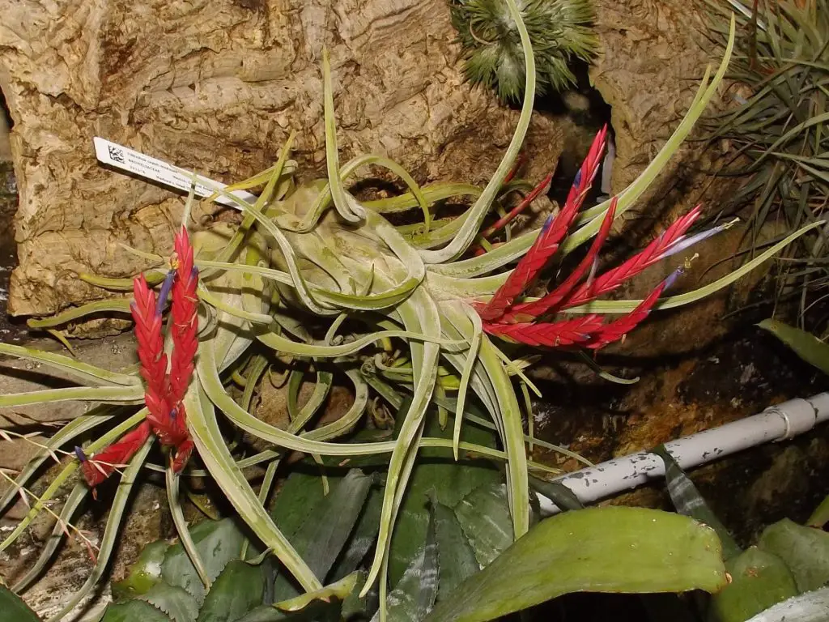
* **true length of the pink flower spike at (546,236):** 15 cm
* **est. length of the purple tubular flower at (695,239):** 6 cm
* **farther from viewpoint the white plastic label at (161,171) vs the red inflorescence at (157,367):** the white plastic label
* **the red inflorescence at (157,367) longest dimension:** 17 cm
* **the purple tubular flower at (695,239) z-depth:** 67 cm
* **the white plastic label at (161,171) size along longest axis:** 13 cm
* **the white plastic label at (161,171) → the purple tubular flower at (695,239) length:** 39 cm
